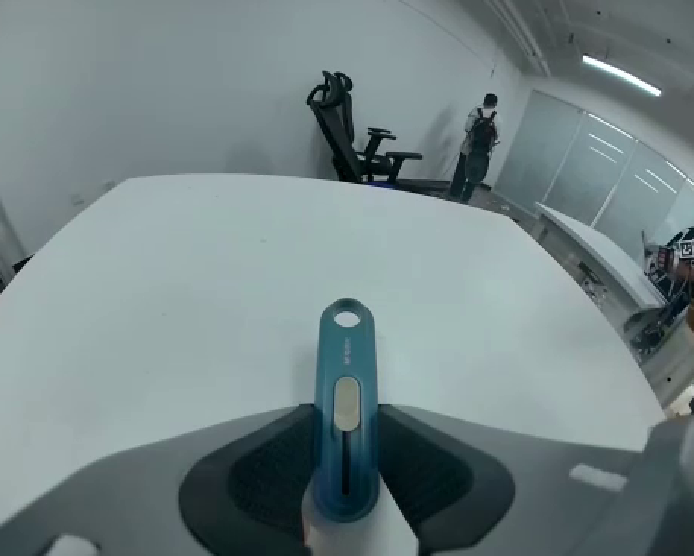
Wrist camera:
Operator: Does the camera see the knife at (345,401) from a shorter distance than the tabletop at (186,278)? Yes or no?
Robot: yes
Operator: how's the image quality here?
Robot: The image is a bit soft and slightly dim, with strong wide-angle distortion.
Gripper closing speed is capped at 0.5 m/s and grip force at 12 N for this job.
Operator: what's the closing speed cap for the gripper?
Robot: 0.5 m/s
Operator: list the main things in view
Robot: utility knife, gripper fingers, white tables, black office chair, person with backpack, ceiling light
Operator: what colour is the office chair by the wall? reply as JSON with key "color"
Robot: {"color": "black"}
